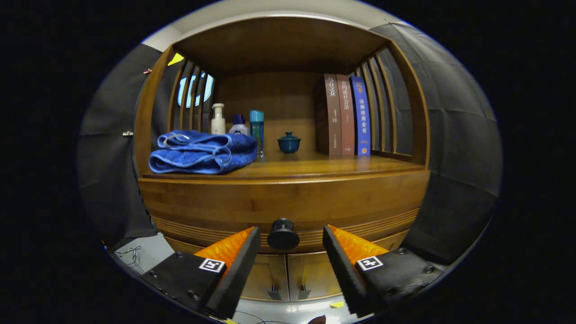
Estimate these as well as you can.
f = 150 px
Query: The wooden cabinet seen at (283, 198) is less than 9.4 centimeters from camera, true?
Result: No.
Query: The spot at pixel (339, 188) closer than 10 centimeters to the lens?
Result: No.
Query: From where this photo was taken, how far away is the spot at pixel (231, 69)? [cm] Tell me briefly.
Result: In this image, the depth of the spot at pixel (231, 69) is roughly 37.5 centimeters.
